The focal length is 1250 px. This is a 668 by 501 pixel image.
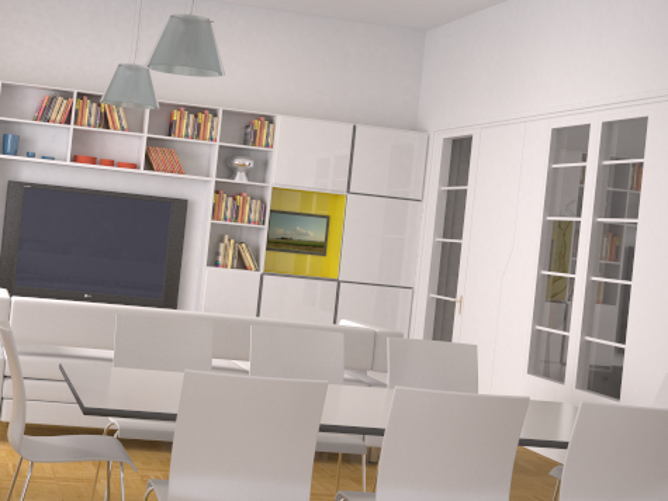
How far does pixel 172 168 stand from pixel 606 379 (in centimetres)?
461

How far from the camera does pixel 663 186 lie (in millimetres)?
7931

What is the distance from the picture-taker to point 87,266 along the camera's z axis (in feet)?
37.0

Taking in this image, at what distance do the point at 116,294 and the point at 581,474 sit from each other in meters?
7.54

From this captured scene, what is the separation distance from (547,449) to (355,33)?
4.81m

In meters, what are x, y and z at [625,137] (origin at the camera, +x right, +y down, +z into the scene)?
(1.93, -0.76, 8.52)

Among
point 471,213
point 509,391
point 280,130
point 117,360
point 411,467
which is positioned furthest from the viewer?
point 280,130

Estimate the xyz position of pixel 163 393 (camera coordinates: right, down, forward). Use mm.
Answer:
(-660, 553, 4806)

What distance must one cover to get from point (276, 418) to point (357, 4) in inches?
304

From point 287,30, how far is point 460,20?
165 centimetres

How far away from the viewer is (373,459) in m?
7.91

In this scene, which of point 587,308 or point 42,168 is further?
point 42,168

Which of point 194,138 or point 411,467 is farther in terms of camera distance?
point 194,138

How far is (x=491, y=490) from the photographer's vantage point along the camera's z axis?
4.30 m

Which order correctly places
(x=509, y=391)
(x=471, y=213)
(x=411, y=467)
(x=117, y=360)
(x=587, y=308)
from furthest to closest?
1. (x=471, y=213)
2. (x=509, y=391)
3. (x=587, y=308)
4. (x=117, y=360)
5. (x=411, y=467)

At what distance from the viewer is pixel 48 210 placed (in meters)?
11.1

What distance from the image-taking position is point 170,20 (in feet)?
22.8

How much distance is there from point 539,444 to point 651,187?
12.2 feet

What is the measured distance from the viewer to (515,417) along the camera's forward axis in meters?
4.25

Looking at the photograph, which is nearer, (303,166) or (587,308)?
(587,308)

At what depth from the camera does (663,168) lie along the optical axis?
7955 mm

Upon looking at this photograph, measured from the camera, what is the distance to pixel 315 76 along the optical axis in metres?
12.0

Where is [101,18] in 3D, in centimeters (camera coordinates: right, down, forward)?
(-215, -215, 1139)
